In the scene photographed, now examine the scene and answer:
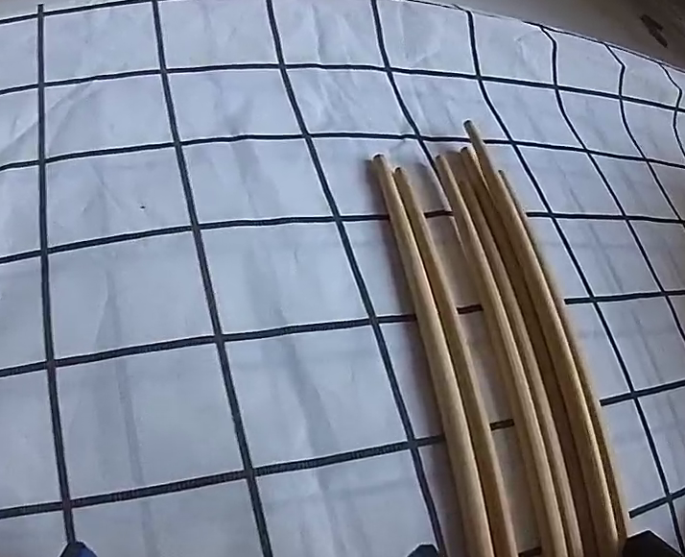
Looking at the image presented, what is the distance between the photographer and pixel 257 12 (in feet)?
0.756

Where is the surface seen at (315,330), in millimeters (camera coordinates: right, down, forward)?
(-8, 15, 170)

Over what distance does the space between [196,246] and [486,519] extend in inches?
4.56

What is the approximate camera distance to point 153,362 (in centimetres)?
15.1

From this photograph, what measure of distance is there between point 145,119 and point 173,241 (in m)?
0.056

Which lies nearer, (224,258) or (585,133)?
(224,258)

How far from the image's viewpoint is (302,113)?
0.220 m

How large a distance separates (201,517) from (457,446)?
2.87 inches

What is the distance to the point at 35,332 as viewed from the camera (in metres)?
0.146

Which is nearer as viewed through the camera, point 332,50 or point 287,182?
point 287,182

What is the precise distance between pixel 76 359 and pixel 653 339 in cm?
20.7

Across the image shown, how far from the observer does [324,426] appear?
0.505 ft

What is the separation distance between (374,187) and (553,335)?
3.11 inches

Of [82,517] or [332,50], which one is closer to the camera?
[82,517]

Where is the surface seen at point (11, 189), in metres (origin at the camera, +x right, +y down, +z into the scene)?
(-0.106, -0.034, 0.171)

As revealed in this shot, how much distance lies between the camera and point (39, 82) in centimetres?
19.5

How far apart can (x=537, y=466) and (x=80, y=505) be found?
0.127m

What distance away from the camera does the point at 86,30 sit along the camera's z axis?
20.7cm

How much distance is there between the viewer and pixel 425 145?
0.230 metres

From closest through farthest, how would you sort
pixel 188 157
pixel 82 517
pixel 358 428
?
pixel 82 517, pixel 358 428, pixel 188 157

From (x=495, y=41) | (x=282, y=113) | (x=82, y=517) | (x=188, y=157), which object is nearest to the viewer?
(x=82, y=517)

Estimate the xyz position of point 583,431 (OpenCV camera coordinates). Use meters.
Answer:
(0.076, 0.043, 0.168)

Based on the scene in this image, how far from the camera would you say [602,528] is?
0.154 metres
